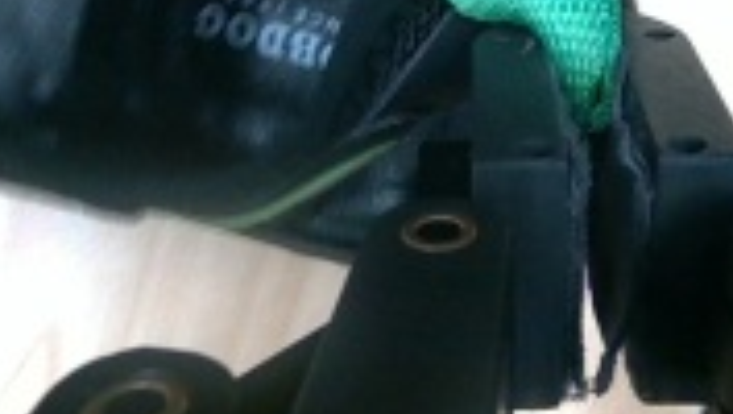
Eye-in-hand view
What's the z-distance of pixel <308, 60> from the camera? ~15.4 centimetres
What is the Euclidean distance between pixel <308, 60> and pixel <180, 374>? ~9.4 centimetres
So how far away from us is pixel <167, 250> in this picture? ~17.5 centimetres
